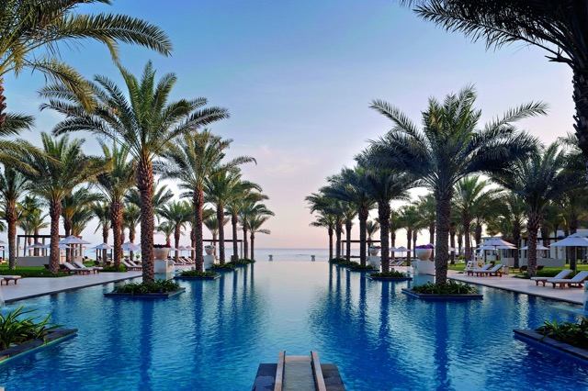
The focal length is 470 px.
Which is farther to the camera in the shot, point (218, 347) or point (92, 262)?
point (92, 262)

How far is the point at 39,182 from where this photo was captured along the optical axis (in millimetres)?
27812

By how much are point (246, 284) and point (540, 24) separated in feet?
61.5

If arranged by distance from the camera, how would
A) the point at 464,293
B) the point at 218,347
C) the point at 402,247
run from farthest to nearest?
the point at 402,247 → the point at 464,293 → the point at 218,347

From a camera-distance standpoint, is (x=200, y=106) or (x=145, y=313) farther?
(x=200, y=106)

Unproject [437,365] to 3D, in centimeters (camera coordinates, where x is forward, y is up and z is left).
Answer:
(875, -319, -269)

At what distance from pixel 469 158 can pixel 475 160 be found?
12.8 inches

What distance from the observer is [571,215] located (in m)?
38.1

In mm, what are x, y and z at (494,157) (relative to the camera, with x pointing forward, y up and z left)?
(18391, 1500, -7897)

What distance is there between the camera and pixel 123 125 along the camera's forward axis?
18516 mm

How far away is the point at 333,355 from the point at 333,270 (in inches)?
1154

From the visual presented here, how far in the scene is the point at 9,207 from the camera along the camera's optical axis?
106ft

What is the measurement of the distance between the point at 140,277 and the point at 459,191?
24795mm

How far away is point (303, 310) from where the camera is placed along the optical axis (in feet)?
50.1

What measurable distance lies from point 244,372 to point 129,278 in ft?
66.6

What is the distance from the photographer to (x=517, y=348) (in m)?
10.1

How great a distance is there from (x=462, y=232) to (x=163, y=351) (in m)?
52.8

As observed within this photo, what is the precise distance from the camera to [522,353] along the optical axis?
9.60 meters

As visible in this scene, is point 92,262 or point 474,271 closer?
point 474,271

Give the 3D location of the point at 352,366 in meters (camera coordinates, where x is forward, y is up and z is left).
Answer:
(8.67, -3.18, -1.08)

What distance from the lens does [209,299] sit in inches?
714

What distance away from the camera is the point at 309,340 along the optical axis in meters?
10.8

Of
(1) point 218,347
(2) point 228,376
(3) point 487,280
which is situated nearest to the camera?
(2) point 228,376
